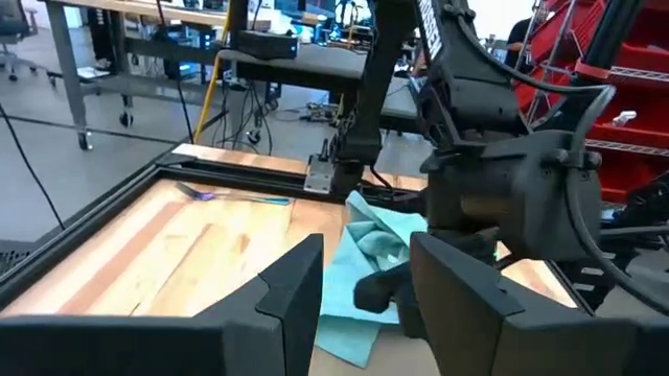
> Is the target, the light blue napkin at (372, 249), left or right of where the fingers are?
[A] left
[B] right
B
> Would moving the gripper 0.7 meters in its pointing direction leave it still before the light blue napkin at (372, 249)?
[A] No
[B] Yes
A
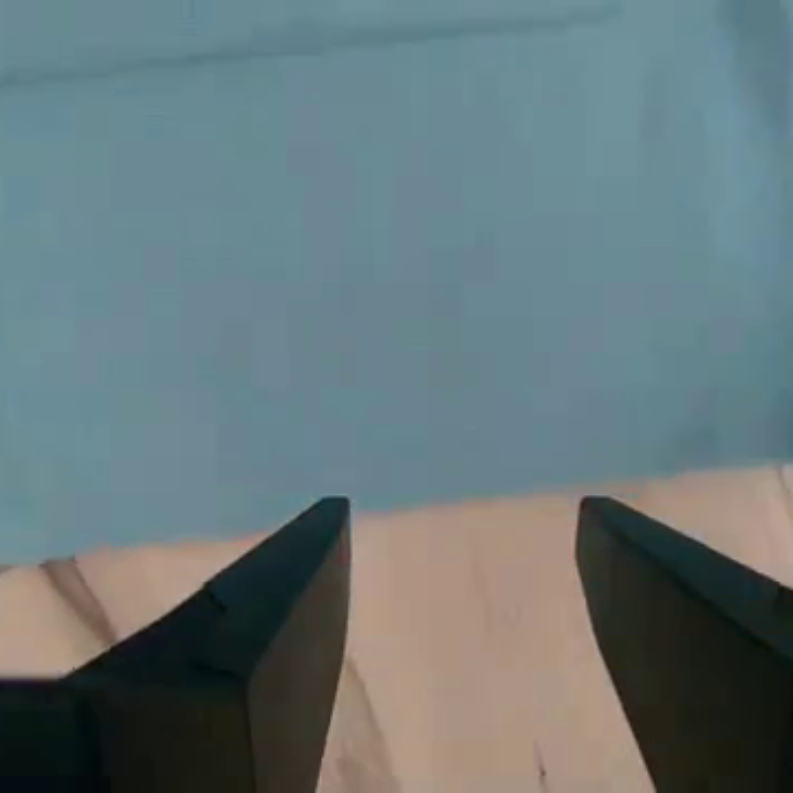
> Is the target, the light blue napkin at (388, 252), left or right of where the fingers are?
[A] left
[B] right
A
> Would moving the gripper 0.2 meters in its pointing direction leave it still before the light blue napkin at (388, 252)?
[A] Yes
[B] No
B
